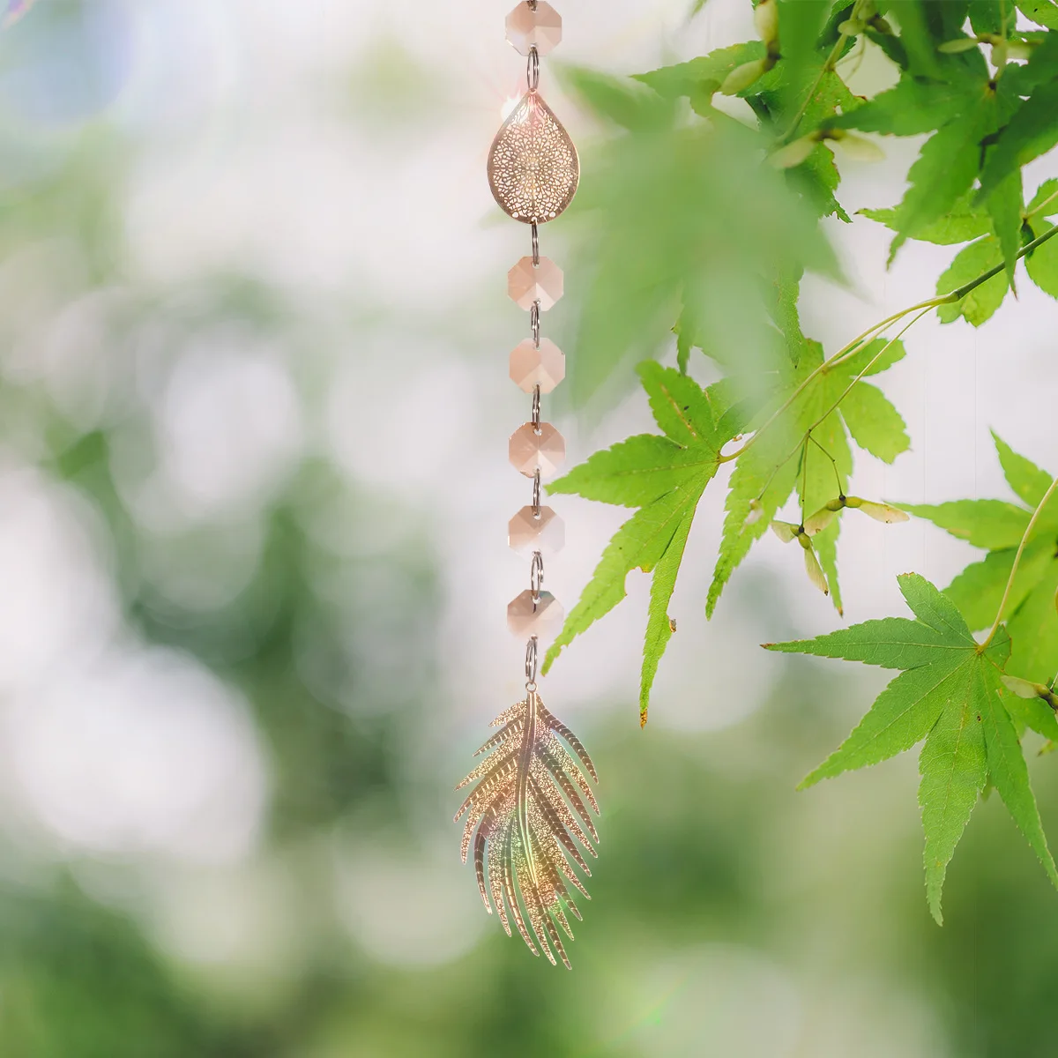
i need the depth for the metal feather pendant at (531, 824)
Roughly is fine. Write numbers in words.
thirty-three centimetres
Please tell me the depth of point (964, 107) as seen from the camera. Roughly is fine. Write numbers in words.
twenty-three centimetres
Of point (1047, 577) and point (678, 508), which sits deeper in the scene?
point (1047, 577)
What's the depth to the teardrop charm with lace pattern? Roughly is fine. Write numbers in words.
thirty centimetres
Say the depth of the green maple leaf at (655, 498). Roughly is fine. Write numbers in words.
twenty-eight centimetres
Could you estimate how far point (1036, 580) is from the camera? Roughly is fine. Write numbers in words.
thirty-three centimetres
